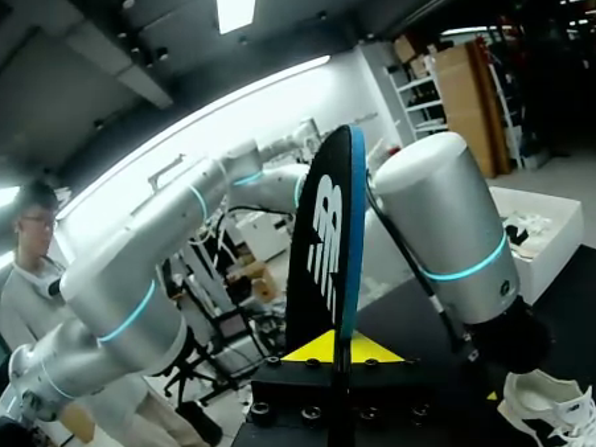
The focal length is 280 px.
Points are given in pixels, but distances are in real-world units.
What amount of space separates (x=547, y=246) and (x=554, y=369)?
0.278 m

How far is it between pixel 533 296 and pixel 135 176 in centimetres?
550.4

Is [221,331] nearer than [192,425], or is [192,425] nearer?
[192,425]

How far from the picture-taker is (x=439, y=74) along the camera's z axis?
121.81 inches

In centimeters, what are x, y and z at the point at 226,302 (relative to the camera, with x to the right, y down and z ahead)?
(-58.2, 61.3, 212.4)

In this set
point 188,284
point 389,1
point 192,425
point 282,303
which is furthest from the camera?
point 389,1

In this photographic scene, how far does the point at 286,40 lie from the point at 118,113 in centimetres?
330.0

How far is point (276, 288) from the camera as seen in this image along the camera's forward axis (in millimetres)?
3106

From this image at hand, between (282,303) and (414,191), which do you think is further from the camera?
(282,303)

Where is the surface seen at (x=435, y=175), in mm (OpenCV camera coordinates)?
(106, -39, 198)

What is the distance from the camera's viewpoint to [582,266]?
44.0cm

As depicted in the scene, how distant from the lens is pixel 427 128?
4.467 meters

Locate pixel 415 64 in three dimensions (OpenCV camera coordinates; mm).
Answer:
(1953, -2864, 4056)

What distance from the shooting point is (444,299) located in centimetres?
24.9

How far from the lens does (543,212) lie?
58.6cm

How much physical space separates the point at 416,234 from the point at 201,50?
15.479 ft

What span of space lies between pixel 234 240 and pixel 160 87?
2781 mm

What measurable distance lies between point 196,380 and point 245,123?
3.994 m

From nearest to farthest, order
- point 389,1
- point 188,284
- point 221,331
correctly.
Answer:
point 221,331 < point 188,284 < point 389,1

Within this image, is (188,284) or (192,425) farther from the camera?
(188,284)

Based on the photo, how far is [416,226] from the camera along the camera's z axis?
223mm

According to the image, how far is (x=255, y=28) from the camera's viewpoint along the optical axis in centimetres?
377.5

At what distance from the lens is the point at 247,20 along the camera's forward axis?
1937 millimetres
